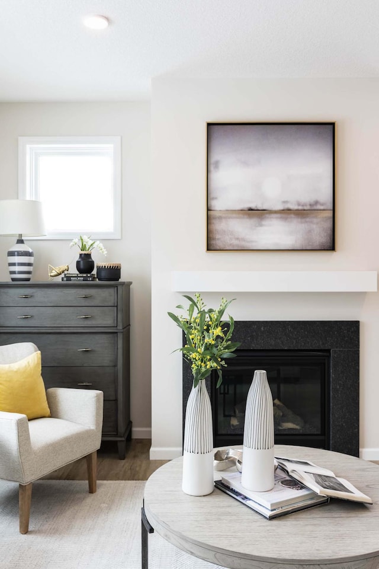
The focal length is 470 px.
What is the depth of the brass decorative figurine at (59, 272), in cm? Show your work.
Edges: (48, 270), (68, 270)
Physical span: about 15.3 cm
Span in the image = 68 - 48 = 20 px
Distance from the camera = focal length * physical span / span in the image = 470 * 15.3 / 20 = 359.6 cm
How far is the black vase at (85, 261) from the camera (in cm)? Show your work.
Edges: (85, 251), (85, 274)
Physical span: about 16.7 cm
Span in the image = 274 - 251 = 23 px
Distance from the camera = focal length * physical span / span in the image = 470 * 16.7 / 23 = 341.3 cm
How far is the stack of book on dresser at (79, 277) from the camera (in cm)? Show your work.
Edges: (62, 277), (96, 277)
Physical span: about 24.4 cm
Span in the image = 96 - 62 = 34 px
Distance from the camera = focal length * physical span / span in the image = 470 * 24.4 / 34 = 337.3 cm
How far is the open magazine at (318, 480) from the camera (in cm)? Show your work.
Edges: (275, 456), (372, 504)
Physical span: about 38.3 cm
Span in the image = sqrt((372 - 275)^2 + (504 - 456)^2) = 108 px
Distance from the camera = focal length * physical span / span in the image = 470 * 38.3 / 108 = 166.7 cm
